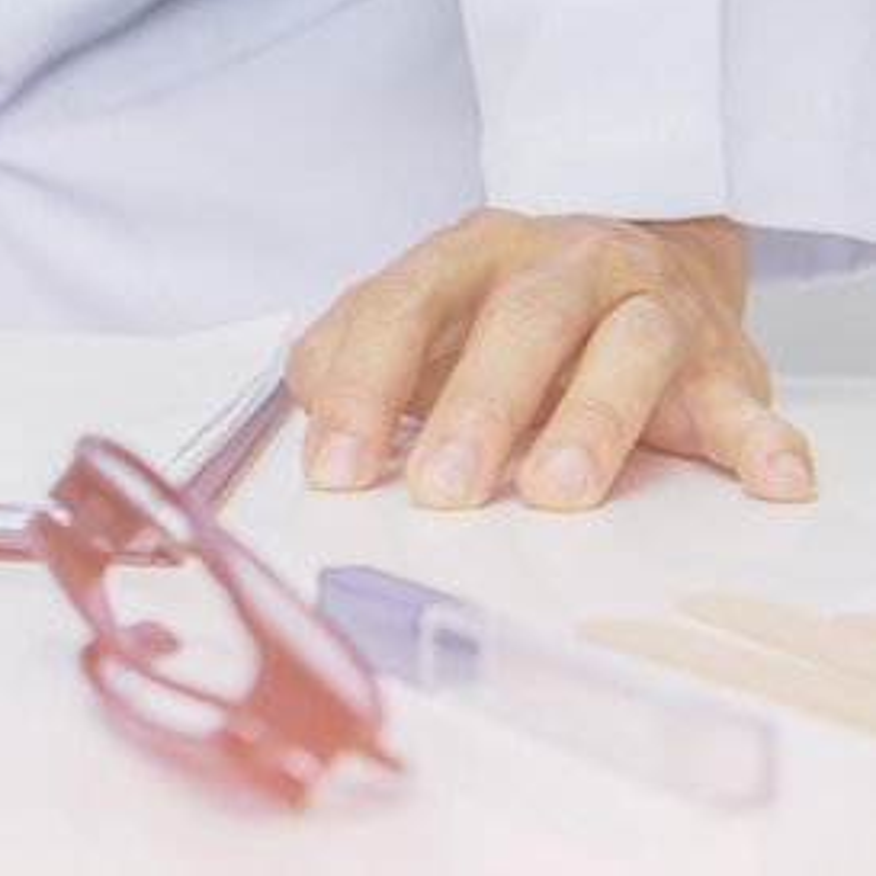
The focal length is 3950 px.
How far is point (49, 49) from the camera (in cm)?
130.7
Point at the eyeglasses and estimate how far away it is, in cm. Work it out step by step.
Pixel: (223, 652)
Edges: (59, 479), (393, 768)
Apparent size = √((393 - 59)² + (768 - 479)²) = 442 px
Real size ≈ 7.9 cm
Depth = focal length · real size / apparent size = 3950 · 7.9 / 442 = 70.6 cm
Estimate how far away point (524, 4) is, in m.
1.11
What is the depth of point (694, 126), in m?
1.07
